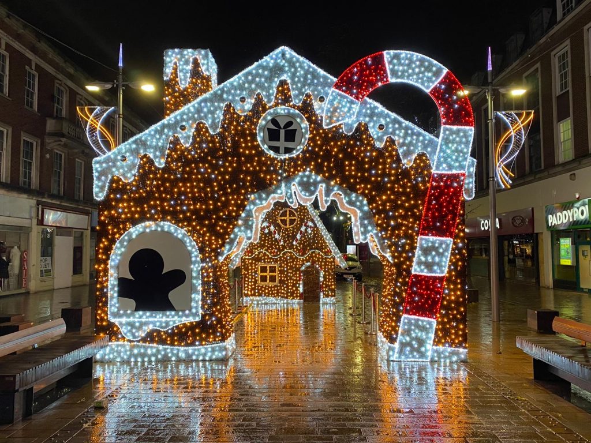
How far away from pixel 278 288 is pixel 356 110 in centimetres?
1027

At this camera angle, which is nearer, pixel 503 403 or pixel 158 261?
pixel 503 403

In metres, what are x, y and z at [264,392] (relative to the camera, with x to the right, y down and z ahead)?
(-0.43, 2.41, 6.08)

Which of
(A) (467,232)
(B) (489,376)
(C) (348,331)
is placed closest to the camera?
(B) (489,376)

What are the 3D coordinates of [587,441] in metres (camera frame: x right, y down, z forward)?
(3.08, 2.32, 4.55)

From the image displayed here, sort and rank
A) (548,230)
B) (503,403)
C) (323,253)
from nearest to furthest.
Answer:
1. (503,403)
2. (323,253)
3. (548,230)

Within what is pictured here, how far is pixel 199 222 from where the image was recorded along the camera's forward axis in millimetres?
7789

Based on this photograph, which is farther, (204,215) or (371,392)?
(204,215)

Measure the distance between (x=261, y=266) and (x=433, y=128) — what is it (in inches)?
764

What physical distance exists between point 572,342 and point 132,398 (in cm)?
648

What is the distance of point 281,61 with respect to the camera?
775 centimetres

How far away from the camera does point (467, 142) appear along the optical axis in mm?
7520

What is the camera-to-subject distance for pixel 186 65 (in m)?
9.10

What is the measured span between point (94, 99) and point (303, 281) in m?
18.9

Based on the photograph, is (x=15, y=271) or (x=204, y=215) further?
(x=15, y=271)

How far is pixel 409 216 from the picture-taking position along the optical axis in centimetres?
774

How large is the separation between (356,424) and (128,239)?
5.07 metres

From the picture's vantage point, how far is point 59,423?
510cm

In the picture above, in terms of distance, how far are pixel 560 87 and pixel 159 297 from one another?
20527mm

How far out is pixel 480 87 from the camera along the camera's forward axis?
1179 cm

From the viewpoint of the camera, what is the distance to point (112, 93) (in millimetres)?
29344

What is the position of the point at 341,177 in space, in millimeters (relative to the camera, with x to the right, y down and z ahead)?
(828, -797, 7801)

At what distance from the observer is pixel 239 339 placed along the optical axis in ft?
31.8
